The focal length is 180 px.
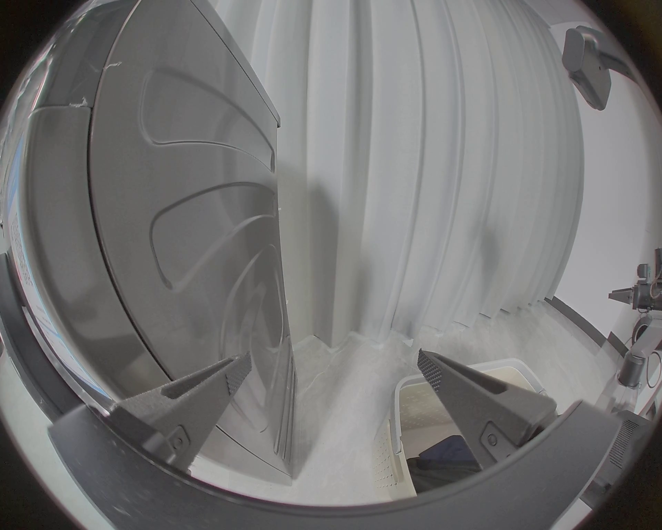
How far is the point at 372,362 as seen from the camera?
2.307ft

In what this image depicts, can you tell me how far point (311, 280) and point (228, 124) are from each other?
1.992 feet

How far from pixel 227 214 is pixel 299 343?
2.483 feet

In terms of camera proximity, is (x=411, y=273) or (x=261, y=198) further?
(x=411, y=273)

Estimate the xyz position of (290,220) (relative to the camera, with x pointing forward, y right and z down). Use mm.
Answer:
(561, -127, -142)

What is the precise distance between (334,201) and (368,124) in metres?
0.295

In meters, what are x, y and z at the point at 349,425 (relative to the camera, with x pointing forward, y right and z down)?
(0.462, 0.063, 0.523)

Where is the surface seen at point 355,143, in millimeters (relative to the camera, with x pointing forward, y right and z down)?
(473, 75, -362)

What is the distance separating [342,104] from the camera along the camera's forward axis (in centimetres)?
40.0

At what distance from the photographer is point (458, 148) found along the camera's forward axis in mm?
462

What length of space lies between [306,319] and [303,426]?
1.382 ft

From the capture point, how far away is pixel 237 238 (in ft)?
0.575

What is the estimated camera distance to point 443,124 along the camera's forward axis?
458 mm

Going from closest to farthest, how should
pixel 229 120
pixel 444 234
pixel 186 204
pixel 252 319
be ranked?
1. pixel 186 204
2. pixel 229 120
3. pixel 252 319
4. pixel 444 234

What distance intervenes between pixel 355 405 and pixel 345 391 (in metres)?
0.067

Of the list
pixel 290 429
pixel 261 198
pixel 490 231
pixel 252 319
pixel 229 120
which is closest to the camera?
pixel 229 120

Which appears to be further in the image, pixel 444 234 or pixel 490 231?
pixel 490 231

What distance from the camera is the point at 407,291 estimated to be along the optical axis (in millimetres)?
755

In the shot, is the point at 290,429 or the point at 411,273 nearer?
the point at 290,429

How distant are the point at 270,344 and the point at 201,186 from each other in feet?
0.864

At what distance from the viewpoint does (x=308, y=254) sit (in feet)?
2.159

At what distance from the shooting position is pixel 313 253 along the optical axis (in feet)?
2.125

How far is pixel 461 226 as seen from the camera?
0.646 m
